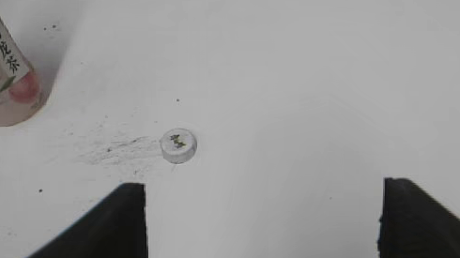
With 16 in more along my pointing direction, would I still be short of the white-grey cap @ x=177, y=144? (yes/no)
no
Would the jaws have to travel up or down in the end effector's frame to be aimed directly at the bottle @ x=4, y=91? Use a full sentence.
In the end effector's frame, the vertical direction toward the bottle @ x=4, y=91 is down.
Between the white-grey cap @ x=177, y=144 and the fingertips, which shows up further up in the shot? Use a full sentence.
The white-grey cap @ x=177, y=144 is further up in the shot.
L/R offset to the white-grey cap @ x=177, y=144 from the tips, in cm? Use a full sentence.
The lateral move that lines the hand up with the white-grey cap @ x=177, y=144 is 7 cm left.
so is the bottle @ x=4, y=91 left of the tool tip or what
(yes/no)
yes
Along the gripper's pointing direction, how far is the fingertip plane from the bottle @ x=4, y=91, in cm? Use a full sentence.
The gripper's remaining advance to be level with the bottle @ x=4, y=91 is 27 cm.
